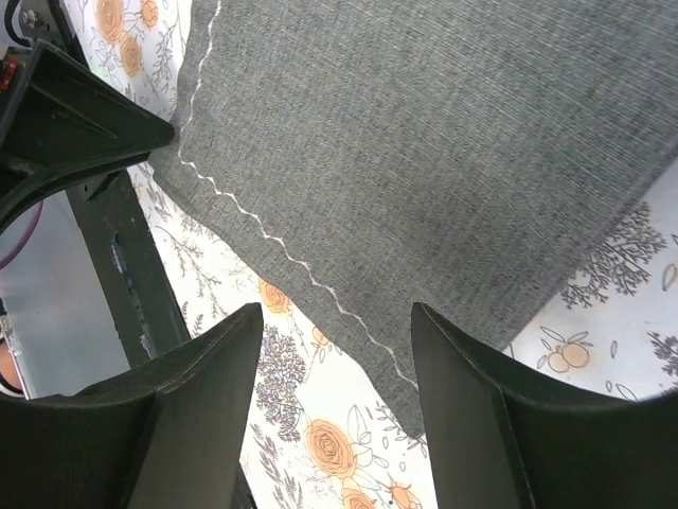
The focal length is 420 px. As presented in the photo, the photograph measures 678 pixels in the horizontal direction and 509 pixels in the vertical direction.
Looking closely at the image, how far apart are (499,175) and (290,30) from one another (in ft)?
0.434

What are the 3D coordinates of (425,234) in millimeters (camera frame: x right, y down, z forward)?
(39, -11, 190)

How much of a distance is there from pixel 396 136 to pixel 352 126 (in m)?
0.025

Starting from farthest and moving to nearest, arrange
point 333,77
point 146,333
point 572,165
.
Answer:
point 146,333
point 333,77
point 572,165

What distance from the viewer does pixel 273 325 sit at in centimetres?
27.5

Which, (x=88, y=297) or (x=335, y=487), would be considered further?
(x=88, y=297)

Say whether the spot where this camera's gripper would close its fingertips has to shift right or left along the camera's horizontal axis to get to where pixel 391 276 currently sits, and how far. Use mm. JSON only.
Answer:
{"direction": "right", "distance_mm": 27}

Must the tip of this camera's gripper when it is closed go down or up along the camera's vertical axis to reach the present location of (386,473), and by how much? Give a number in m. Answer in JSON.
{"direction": "down", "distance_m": 0.106}

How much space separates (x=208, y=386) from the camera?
89 mm

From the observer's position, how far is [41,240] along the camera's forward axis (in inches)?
19.93

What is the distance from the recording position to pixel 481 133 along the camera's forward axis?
167 millimetres

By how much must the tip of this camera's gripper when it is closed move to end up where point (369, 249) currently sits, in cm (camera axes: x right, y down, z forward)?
(1.6, -2.4, 6.1)

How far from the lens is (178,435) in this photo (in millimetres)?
73

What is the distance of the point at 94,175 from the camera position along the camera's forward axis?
0.890 ft

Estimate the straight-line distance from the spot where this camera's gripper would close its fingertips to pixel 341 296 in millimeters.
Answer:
76

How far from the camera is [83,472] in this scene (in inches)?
2.05

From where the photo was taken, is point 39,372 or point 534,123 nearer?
point 534,123

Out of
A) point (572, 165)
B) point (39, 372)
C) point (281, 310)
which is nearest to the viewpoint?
point (572, 165)

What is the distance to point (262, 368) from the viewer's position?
29.2 centimetres

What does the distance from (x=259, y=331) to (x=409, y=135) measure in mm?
108

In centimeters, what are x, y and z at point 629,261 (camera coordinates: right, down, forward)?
(10.6, 0.1, 15.0)

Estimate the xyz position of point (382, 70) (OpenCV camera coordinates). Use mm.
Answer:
(20, -85, 187)

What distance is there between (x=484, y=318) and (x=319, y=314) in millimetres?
96

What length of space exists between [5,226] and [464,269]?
25.6 centimetres

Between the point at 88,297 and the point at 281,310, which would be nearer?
the point at 281,310

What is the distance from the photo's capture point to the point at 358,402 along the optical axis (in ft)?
0.800

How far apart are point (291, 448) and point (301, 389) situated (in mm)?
51
